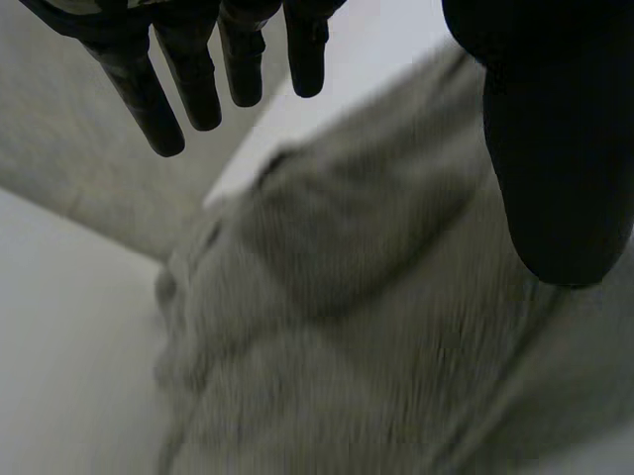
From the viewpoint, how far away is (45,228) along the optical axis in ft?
1.443

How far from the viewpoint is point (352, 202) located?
208 mm

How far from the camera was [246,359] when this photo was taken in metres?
0.180

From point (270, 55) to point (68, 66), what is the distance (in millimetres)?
247

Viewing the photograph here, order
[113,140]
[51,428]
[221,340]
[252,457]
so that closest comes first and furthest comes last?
1. [252,457]
2. [221,340]
3. [51,428]
4. [113,140]

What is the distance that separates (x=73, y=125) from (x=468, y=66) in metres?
0.462

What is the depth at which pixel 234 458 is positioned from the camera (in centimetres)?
16.4

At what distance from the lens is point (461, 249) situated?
0.145 metres

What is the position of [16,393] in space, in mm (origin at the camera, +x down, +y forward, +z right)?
(101, 254, -198)

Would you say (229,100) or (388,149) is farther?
(229,100)

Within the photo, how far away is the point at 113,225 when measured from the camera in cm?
52.1

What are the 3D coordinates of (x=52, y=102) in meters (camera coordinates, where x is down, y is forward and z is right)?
(-0.162, 0.452, -0.312)

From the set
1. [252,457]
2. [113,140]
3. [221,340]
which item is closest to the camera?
[252,457]

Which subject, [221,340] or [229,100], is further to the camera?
[229,100]

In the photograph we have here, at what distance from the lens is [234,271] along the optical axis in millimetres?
196

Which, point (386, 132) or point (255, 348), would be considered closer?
point (255, 348)

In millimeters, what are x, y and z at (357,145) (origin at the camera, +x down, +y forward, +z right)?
(-56, 231, 23)

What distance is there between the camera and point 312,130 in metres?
0.375

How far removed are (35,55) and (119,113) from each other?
0.098m

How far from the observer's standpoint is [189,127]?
1.709 feet

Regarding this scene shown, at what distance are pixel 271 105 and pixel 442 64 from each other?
1.179 ft

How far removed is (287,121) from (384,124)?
24.5cm

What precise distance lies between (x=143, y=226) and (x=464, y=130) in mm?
470
